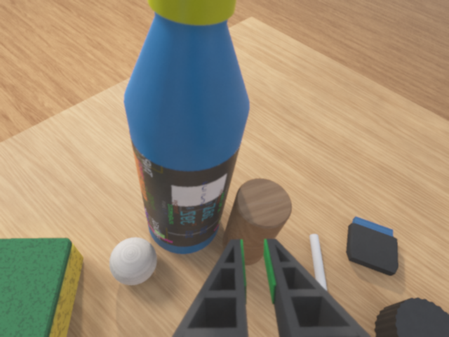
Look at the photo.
Compared with the jaws, is the plug seen at (x=372, y=246) on the left or the right?
Answer: Right
Along the gripper's pointing direction, how far is the fingertip plane from the plug seen at (x=372, y=246)? Round it.
Answer: 3 inches
What depth would a depth sensor at the camera report for the bottle seen at (x=186, y=120)? Round it.
Answer: 4 inches
Should the end effector go left or right so it's aligned with the bottle seen at (x=186, y=120)?
Answer: Left
